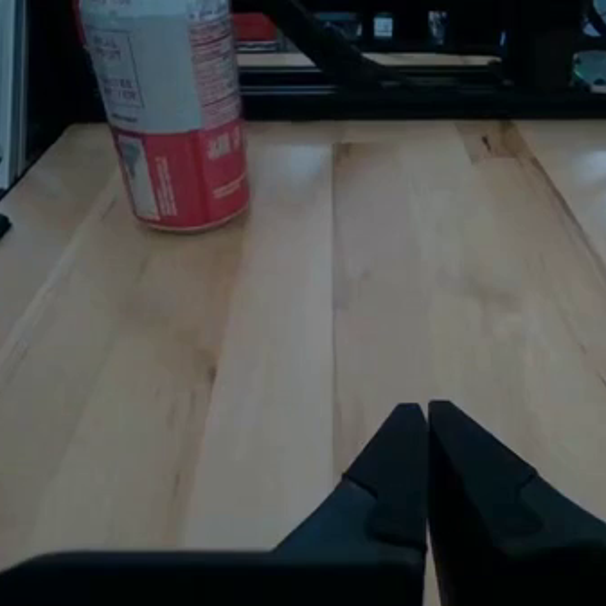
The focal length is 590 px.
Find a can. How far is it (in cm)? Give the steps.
Position in the image: (164, 108)
Edge pixels: (108, 119), (240, 103)
Size in the image = √((240 - 108)² + (119 - 103)²) = 133 px
Actual size ≈ 6.3 cm
Depth = focal length · actual size / size in the image = 590 · 6.3 / 133 = 27.9 cm
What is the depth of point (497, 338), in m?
0.25
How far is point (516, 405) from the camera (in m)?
0.22
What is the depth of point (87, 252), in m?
0.30
